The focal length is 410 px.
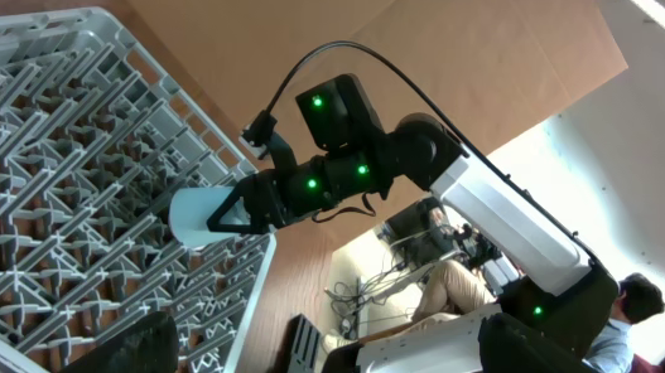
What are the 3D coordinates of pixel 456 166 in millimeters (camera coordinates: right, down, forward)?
(122, -19, 404)

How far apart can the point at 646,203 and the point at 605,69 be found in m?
3.862

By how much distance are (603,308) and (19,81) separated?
698 mm

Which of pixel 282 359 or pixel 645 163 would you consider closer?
pixel 282 359

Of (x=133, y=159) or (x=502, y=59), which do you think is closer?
(x=133, y=159)

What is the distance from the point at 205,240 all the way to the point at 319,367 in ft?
1.169

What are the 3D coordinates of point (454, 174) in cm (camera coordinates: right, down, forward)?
(12.1, -1.2, 40.7)

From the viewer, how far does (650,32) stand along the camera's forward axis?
335.8 cm

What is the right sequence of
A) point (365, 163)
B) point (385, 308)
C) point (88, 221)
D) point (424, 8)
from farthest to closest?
point (385, 308) > point (424, 8) > point (88, 221) > point (365, 163)

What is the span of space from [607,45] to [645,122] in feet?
11.670

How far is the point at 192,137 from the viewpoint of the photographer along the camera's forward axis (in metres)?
0.704

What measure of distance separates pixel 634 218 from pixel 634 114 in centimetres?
103.0

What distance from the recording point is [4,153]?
1.498ft

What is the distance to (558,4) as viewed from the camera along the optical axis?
807mm

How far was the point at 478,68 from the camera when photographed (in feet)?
2.871

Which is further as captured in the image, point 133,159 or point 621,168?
point 621,168

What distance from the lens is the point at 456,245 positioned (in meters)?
2.678

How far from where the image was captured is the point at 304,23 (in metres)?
0.880

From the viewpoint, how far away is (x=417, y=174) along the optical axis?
0.410 m

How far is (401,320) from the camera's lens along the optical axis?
3.237 m

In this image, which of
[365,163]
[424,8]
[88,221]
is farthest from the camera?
[424,8]

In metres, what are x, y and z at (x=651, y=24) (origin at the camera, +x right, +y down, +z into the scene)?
(2.620, -1.332, 3.339)

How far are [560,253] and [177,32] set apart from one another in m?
0.867
